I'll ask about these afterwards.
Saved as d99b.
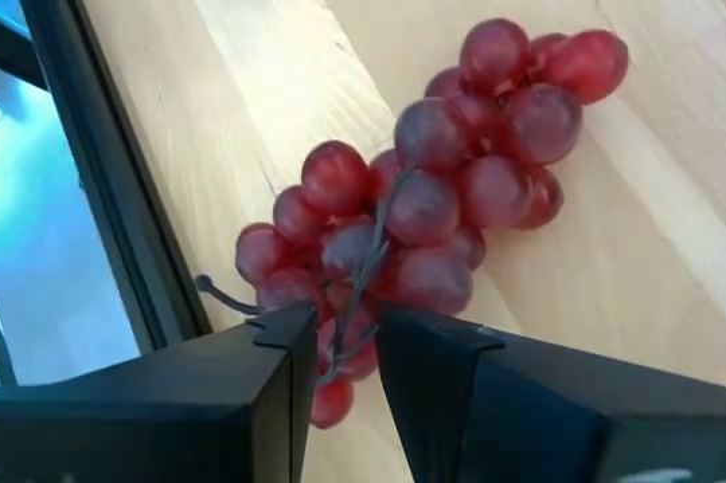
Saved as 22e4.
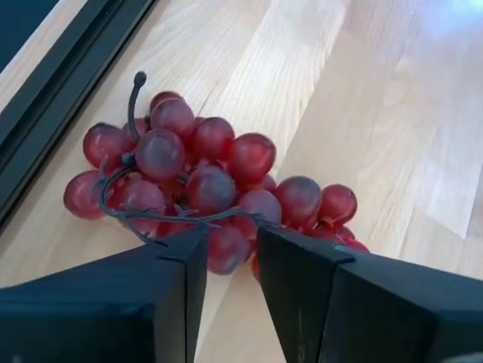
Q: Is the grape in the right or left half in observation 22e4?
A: left
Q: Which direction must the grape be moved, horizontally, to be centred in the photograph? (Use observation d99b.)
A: left
